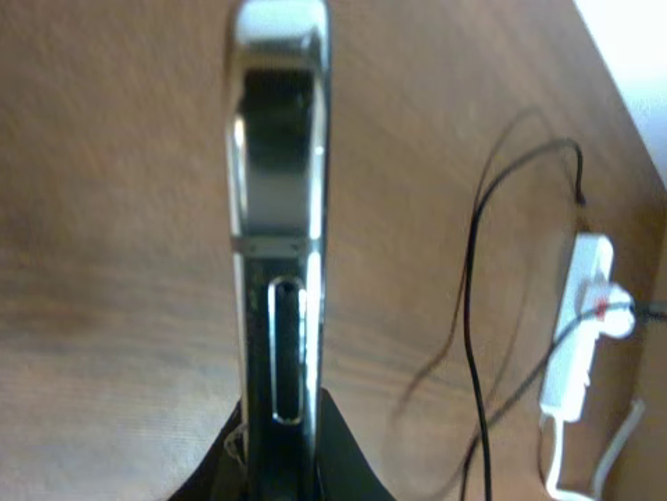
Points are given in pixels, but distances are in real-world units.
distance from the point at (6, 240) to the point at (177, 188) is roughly 7.0 centimeters
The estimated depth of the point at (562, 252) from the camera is 51.8 centimeters.
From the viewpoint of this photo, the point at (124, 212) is 18.2 centimeters away.
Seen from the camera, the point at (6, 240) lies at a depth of 15.3 centimeters.
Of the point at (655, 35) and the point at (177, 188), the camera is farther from the point at (655, 35).
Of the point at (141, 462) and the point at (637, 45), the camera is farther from the point at (637, 45).
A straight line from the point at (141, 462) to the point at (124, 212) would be 11.3 centimeters long.
